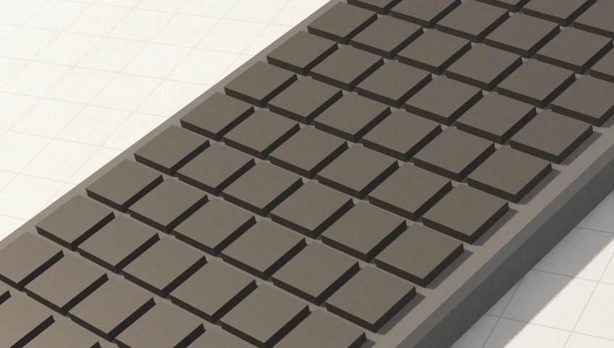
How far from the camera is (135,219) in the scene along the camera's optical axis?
42.9 cm

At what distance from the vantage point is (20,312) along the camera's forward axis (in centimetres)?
40.1

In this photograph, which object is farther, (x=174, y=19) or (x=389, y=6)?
(x=174, y=19)

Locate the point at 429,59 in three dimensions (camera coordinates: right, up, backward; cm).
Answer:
(3.7, 3.4, -46.0)

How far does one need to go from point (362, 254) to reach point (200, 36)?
0.16 meters

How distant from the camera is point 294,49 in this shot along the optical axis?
0.48 meters

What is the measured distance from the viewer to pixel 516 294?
1.293 ft

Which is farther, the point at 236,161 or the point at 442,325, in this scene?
the point at 236,161

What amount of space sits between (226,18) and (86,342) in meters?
0.18

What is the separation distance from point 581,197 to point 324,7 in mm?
132

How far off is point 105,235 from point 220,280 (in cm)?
4.3

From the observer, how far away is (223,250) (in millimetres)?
405

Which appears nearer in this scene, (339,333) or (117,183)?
(339,333)

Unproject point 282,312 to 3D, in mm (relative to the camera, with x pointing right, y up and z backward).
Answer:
(-6, -34, -380)

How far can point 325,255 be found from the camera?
15.55 inches

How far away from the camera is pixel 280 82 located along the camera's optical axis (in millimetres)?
466

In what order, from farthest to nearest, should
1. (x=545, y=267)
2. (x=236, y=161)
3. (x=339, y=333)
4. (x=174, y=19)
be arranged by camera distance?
(x=174, y=19)
(x=236, y=161)
(x=545, y=267)
(x=339, y=333)

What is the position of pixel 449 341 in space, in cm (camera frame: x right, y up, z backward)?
(3.5, -4.1, -38.0)

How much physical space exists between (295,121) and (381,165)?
0.04 metres

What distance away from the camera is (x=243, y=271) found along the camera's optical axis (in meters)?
0.40

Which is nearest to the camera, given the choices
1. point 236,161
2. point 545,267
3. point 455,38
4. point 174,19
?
point 545,267

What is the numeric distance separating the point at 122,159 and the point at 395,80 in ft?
0.28

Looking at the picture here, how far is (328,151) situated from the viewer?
0.43 metres
